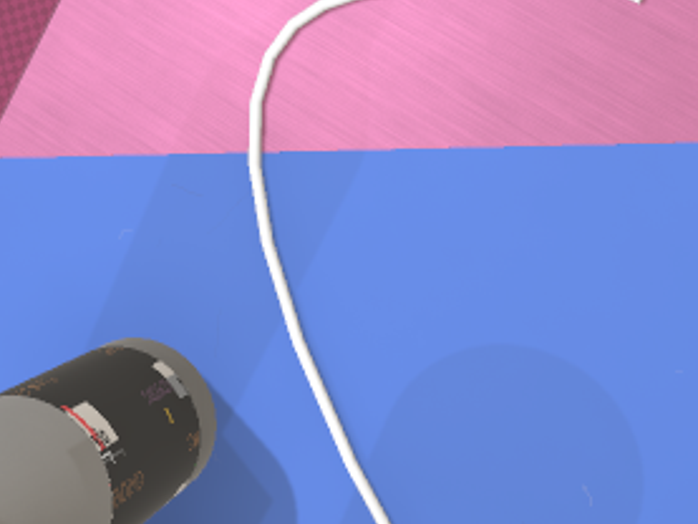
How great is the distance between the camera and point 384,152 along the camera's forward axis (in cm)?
39.6

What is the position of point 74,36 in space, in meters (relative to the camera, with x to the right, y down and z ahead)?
(-0.093, -0.077, 0.417)

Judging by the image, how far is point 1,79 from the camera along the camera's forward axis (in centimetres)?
147.1

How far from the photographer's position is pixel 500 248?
1.282 feet

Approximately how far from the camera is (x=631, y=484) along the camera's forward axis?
391 mm

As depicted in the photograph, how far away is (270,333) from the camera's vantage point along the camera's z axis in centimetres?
41.4

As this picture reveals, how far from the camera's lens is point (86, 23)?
415 mm

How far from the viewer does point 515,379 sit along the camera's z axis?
39.5cm

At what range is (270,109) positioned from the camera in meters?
0.403

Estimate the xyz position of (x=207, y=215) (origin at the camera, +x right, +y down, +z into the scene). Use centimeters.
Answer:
(-4.7, -1.6, 41.4)

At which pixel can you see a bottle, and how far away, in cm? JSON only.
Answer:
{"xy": [36, 484], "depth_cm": 32.3}
